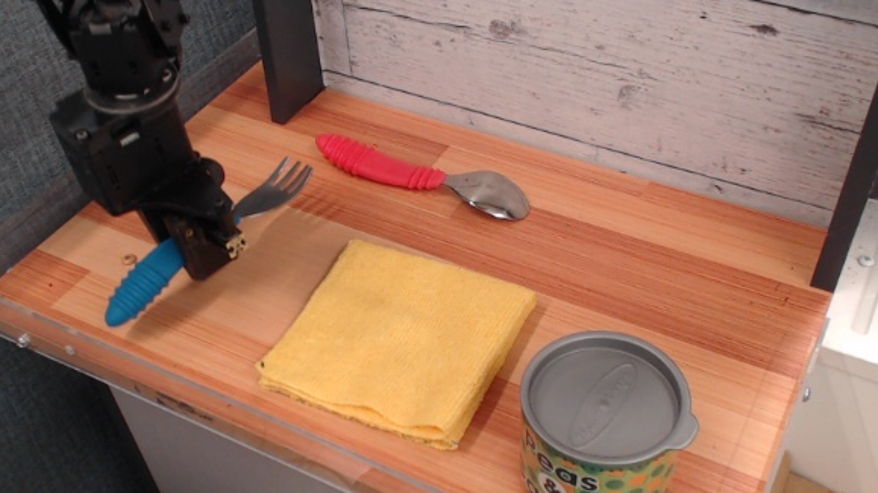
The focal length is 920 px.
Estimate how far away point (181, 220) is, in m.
0.43
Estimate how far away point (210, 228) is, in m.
0.43
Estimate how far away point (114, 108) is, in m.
0.39
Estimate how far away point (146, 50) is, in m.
0.38
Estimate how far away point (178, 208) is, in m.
0.43
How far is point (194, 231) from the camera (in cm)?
43.5
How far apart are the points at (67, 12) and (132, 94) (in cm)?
4.1
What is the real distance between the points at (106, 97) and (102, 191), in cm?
4.1
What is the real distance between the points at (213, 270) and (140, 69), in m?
0.12
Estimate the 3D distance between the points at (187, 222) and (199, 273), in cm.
3.9
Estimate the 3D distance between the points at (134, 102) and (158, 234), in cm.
10.3
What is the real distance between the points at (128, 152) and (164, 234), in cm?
8.6
